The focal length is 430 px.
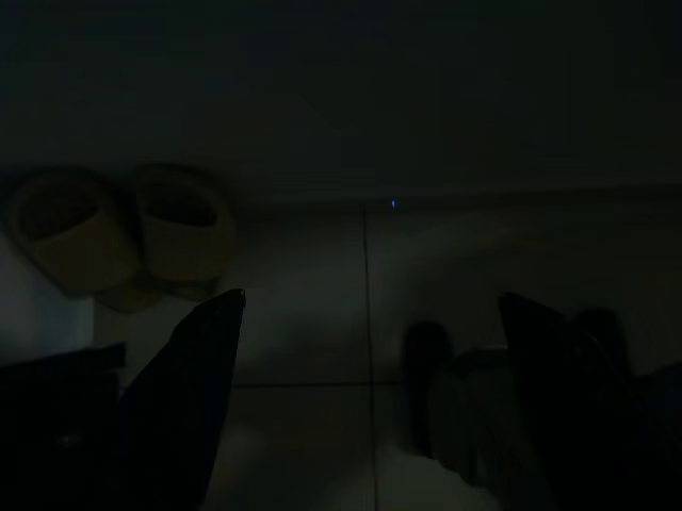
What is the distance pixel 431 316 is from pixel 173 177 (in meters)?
0.400

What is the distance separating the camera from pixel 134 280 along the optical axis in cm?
60.1

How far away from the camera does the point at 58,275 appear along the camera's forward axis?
49.7 cm

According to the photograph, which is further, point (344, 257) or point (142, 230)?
point (344, 257)

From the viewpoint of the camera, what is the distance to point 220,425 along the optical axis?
0.260ft

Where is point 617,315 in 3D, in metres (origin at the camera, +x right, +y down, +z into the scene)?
(0.422, 0.089, 0.641)

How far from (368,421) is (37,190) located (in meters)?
0.505

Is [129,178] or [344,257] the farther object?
[344,257]

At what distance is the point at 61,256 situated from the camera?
0.480 meters

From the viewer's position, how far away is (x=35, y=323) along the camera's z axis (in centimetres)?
49.6

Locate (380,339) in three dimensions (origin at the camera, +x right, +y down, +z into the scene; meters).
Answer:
(0.060, 0.122, 0.633)

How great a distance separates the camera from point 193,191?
48.7cm

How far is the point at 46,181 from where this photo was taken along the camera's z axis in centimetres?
45.0

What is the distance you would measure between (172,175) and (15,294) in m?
0.218

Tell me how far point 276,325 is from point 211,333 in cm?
57.1

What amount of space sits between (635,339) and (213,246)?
0.621 m

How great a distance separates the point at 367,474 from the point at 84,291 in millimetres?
455

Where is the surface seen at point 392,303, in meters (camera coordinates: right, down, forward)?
(0.078, 0.070, 0.639)

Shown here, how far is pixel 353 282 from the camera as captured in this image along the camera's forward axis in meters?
0.647

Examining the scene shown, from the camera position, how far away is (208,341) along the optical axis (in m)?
0.082
